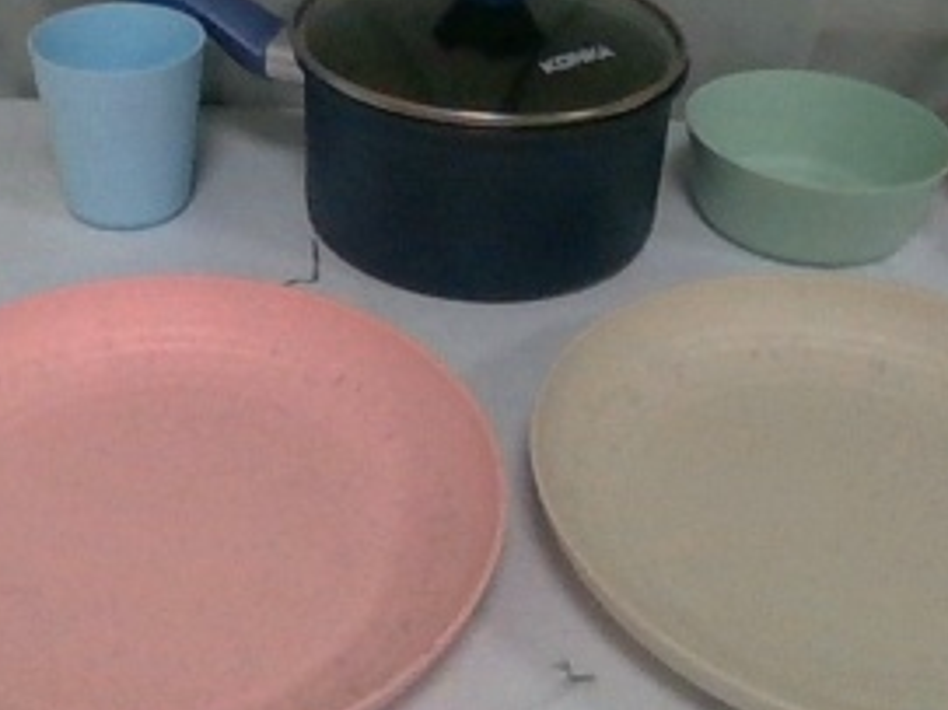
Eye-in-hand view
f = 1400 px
breadth of the pale blue cup: 6.4 cm
measured distance the beige plate near 813,484 to the pink plate near 208,501: 20.8 cm
less depth (the pink plate near 208,501 vs the pale blue cup): the pink plate
true length of the pale blue cup: 10.2 cm
